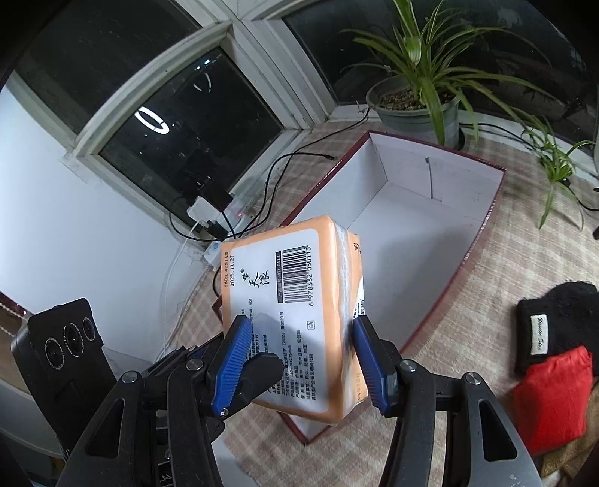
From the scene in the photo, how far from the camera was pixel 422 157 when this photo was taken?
0.23 metres

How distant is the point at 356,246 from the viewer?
0.13 m

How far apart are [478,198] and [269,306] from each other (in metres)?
0.26

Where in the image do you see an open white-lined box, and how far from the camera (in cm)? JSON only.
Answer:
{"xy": [431, 210], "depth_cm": 27.6}

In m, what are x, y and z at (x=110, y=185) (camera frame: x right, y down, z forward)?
(-0.321, -0.126, 0.276)

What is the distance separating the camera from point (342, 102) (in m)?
0.48

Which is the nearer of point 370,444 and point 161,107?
point 370,444

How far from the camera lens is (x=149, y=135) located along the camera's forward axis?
0.33 metres

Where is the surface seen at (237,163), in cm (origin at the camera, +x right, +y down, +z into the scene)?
(-15.0, -23.2, 50.5)

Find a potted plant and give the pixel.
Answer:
[423, 101]

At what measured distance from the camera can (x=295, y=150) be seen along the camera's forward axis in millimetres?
513

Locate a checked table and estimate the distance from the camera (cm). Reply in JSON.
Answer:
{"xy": [468, 300], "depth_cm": 20.6}

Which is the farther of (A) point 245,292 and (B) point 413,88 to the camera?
(B) point 413,88

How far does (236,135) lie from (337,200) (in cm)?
34.4

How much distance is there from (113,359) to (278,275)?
513 millimetres

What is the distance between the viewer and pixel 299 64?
0.39 meters

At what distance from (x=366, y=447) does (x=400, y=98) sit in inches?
19.16

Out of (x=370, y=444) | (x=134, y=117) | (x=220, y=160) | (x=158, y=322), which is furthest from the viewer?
(x=220, y=160)

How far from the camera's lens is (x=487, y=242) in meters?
0.22

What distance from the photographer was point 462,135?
27.7 cm
